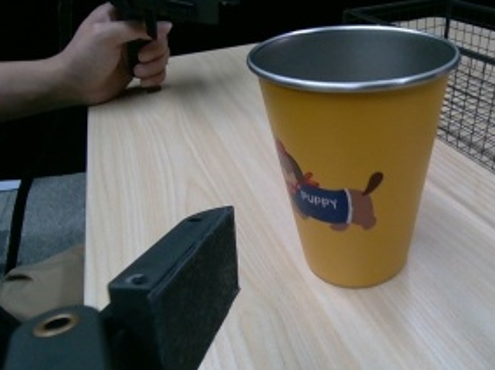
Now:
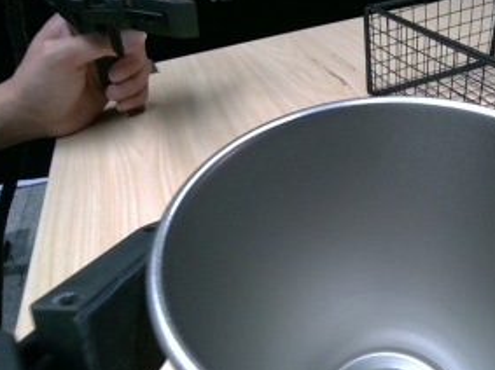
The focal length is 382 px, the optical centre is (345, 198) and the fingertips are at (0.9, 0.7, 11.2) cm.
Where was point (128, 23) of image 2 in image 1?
[166, 10]
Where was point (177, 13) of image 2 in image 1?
[204, 4]
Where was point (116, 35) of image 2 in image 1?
[152, 21]
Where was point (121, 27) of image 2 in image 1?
[159, 13]
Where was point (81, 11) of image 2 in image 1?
out of view
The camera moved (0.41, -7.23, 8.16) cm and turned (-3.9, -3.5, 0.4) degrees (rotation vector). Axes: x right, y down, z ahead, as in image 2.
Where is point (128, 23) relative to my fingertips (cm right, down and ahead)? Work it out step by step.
Match in image 1: (166, 10)
Lens distortion: small
Without the rotation = (166, 10) rotated by (3.9, 3.5, -0.4) degrees = (186, -17)
Parallax in x = 186 - 128 = 58 px
Pixels from centre = 186 - 345 = -159 px
Depth = (focal length * move right - pixels from centre * move ahead) / parallax = (382 * 0.41 - (-159) * 8.16) / 58 = (156.62 - (-1297.44)) / 58 = 1454.06 / 58 = 25.1 cm
Right of the camera ≈ -14.4 cm
Down from the camera ≈ -11.7 cm
Offset = (right, down, depth) - fingertips = (-14.4, -11.7, 25.1) - (0.9, 0.7, 11.2) = (-15.3, -12.4, 13.9) cm
Would the fingertips close on that exact spot? no
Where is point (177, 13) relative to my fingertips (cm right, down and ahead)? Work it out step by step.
Match in image 1: (204, 4)
Lens distortion: small
Without the rotation = (204, 4) rotated by (3.9, 3.5, -0.4) degrees = (224, -24)
Parallax in x = 224 - 177 = 47 px
Pixels from centre = 224 - 345 = -121 px
Depth = (focal length * move right - pixels from centre * move ahead) / parallax = (382 * 0.41 - (-121) * 8.16) / 47 = (156.62 - (-987.36)) / 47 = 1143.98 / 47 = 24.3 cm
Right of the camera ≈ -10.8 cm
Down from the camera ≈ -12.0 cm
Offset = (right, down, depth) - fingertips = (-10.8, -12.0, 24.3) - (0.9, 0.7, 11.2) = (-11.7, -12.7, 13.1) cm
Would the fingertips close on that exact spot? no
